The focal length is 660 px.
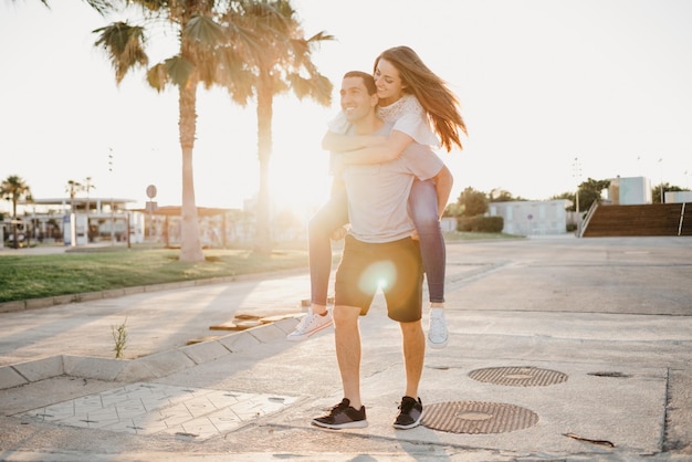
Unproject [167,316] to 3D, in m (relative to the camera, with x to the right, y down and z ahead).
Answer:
(-2.61, 1.25, 9.63)

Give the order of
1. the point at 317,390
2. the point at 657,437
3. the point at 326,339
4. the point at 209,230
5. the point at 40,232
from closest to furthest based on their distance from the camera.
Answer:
1. the point at 657,437
2. the point at 317,390
3. the point at 326,339
4. the point at 209,230
5. the point at 40,232

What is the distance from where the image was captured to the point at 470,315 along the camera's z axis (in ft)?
27.6

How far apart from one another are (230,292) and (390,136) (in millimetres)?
11208

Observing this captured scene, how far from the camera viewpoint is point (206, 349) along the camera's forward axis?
5801mm

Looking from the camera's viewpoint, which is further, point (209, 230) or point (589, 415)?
point (209, 230)

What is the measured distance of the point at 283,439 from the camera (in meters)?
3.29

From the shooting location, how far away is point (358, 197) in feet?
11.5

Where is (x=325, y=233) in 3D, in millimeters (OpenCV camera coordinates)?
(-111, 15, 3570)

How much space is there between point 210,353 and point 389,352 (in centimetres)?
158

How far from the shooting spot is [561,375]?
458cm

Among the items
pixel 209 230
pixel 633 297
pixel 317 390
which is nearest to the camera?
pixel 317 390

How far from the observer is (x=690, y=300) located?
9211 mm

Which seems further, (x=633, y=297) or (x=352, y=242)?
(x=633, y=297)

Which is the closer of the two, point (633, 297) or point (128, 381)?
point (128, 381)

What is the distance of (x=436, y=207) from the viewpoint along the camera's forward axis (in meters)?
3.42

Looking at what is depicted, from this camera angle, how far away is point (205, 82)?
2122cm

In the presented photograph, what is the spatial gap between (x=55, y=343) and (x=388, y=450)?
525 cm

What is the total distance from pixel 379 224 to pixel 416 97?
0.71 metres

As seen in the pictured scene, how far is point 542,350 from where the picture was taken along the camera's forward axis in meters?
5.68

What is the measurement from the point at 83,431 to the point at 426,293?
8.34 meters

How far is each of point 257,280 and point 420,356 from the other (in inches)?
592

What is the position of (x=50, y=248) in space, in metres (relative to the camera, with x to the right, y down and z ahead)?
(-20.89, 1.21, 46.59)
